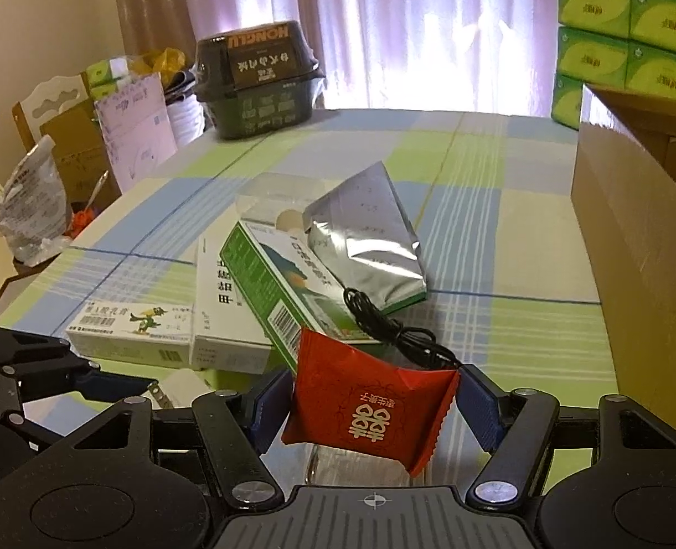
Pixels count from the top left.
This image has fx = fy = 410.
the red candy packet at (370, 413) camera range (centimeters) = 13.1
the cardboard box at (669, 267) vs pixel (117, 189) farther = pixel (117, 189)
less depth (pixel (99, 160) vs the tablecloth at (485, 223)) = tablecloth at (485, 223)
